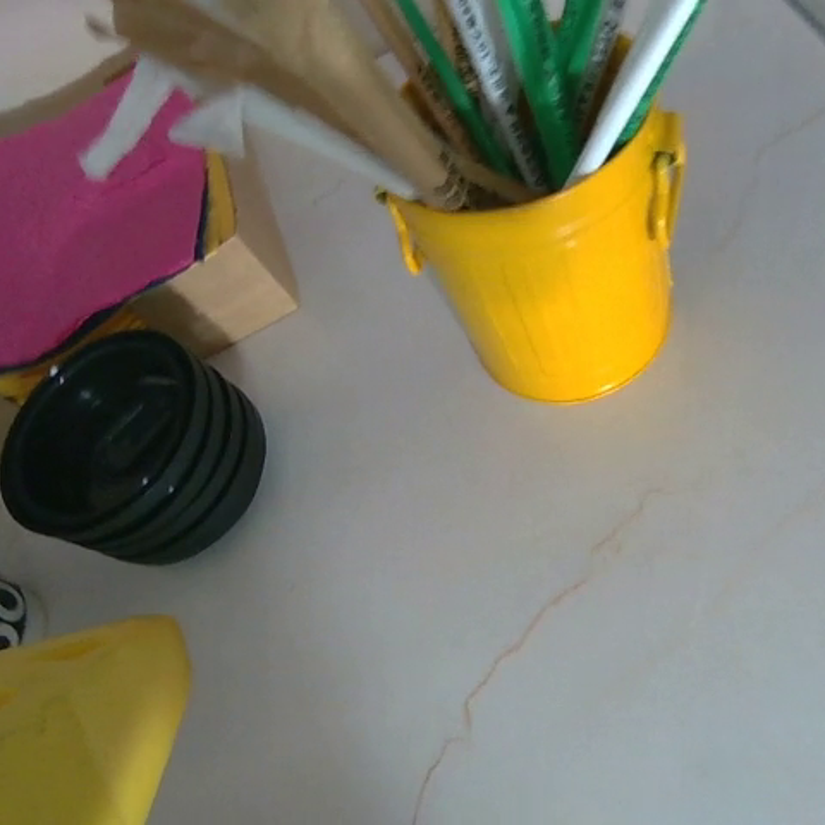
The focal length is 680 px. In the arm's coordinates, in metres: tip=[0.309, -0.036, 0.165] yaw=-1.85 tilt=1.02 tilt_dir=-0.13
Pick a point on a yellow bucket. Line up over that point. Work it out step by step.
Yellow bucket: pixel (557, 275)
Where the gripper would land: (633, 745)
Error right in the image ~ -0.005 m
Error up in the image ~ 0.133 m
Image right, in the arm's axes = (cos(yaw), sin(yaw)) = (cos(-1.85), sin(-1.85)) = (-0.276, -0.961)
Image up, in the arm's axes = (-sin(yaw), cos(yaw)) = (0.961, -0.276)
Move = error right * image right + error up * image up = -0.005 * (-0.276, -0.961) + 0.133 * (0.961, -0.276) = (0.129, -0.032) m
New position = tip + move = (0.309, -0.036) + (0.129, -0.032) = (0.438, -0.068) m
Length of the move = sqrt(0.129**2 + (-0.032)**2) = 0.133 m
Lined up before the move (within 0.02 m)? 0.133 >= 0.02, so no
